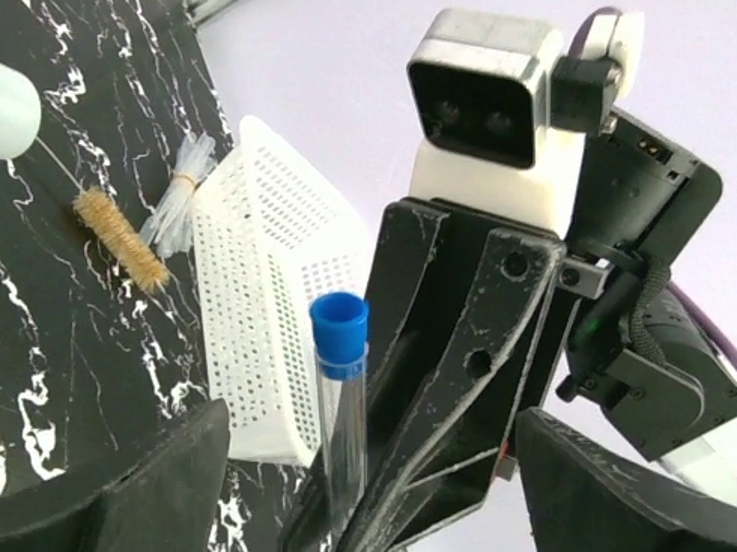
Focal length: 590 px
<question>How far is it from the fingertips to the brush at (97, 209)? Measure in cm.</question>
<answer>39.4</answer>
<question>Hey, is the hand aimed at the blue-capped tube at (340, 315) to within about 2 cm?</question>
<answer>no</answer>
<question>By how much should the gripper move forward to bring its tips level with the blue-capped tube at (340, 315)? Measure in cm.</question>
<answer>0.9</answer>
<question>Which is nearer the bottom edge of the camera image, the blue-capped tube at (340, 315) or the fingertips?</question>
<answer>the fingertips</answer>
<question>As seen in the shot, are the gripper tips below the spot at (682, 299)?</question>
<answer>yes</answer>
